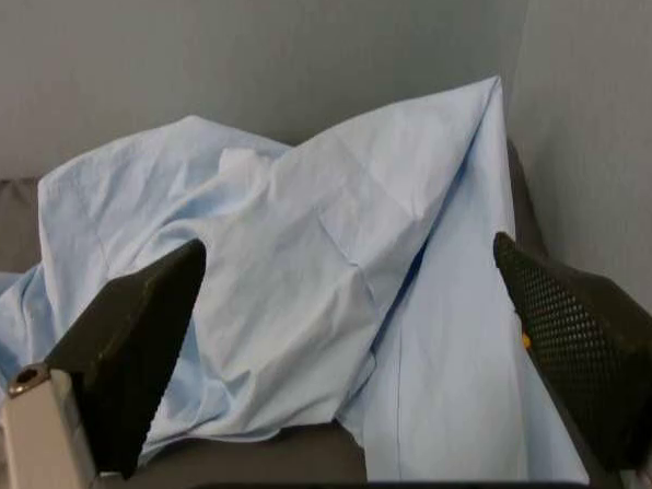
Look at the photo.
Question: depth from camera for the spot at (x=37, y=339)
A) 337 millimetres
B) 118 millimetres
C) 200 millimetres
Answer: A)

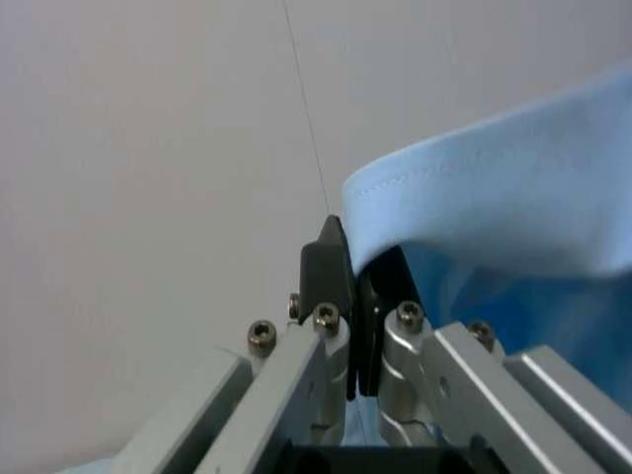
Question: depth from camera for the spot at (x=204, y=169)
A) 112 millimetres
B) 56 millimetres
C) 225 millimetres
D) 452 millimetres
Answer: D)

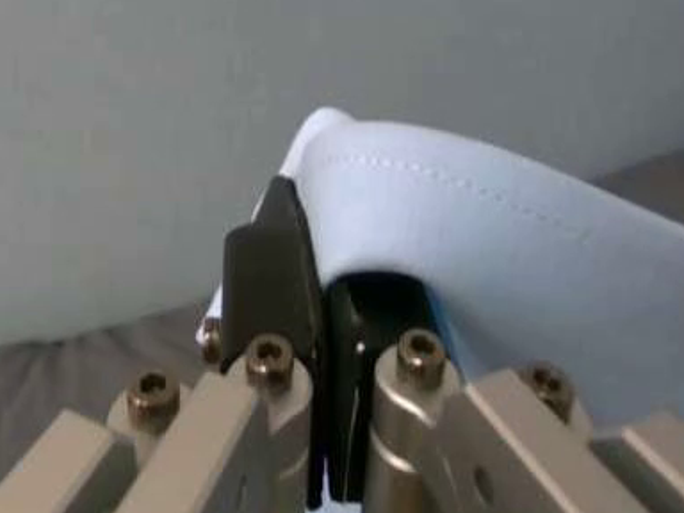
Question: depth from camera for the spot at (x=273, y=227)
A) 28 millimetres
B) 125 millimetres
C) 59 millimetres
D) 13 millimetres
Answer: B)

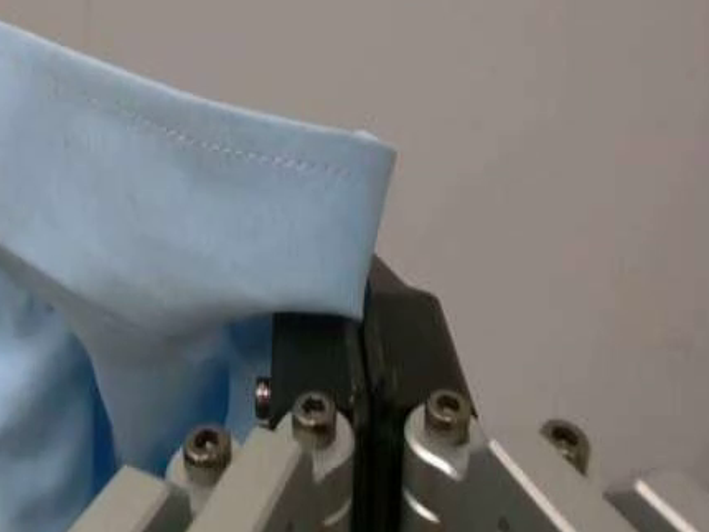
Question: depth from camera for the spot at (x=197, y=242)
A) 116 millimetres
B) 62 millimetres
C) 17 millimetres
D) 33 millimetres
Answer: A)

